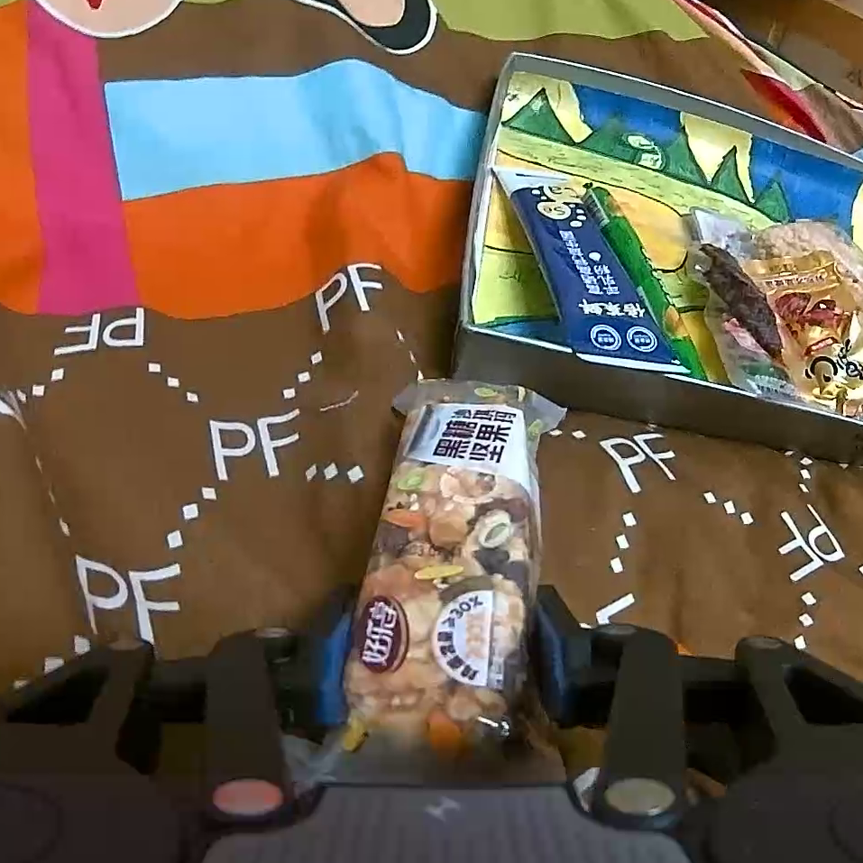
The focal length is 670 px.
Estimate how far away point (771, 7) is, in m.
0.57
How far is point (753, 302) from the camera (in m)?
0.28
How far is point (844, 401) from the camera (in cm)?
25.9
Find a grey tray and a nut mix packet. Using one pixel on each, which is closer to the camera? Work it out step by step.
Grey tray: at (720, 411), depth ≈ 24.6 cm
Nut mix packet: at (435, 675), depth ≈ 11.4 cm
Depths: 11.4 < 24.6
Closer to the camera: nut mix packet
